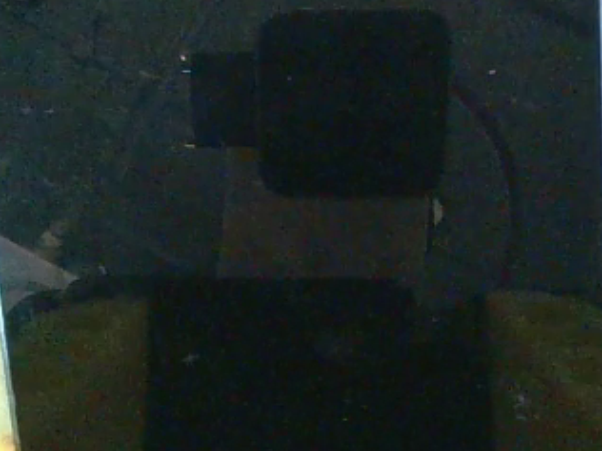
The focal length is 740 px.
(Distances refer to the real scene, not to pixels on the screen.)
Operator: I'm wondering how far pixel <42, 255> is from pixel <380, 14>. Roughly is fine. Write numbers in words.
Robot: Two inches
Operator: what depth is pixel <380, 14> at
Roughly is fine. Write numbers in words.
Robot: Three inches
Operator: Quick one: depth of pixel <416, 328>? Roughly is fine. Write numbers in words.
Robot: Three inches
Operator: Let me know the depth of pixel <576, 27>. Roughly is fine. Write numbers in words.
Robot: Three inches
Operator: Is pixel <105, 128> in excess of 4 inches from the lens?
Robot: No
